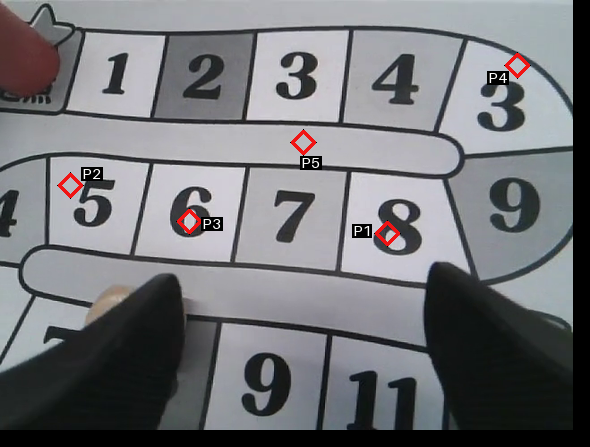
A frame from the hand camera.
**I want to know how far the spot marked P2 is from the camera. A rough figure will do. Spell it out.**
two hundred thirteen millimetres

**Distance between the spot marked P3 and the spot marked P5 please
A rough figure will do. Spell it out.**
sixty-three millimetres

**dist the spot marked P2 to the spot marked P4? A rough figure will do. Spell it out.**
two hundred ten millimetres

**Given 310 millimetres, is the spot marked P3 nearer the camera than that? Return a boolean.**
true

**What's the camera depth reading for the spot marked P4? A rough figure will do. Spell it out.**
one hundred ninety-one millimetres

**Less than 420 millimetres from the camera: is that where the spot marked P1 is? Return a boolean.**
true

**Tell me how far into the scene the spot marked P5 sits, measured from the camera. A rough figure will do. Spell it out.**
one hundred ninety-nine millimetres

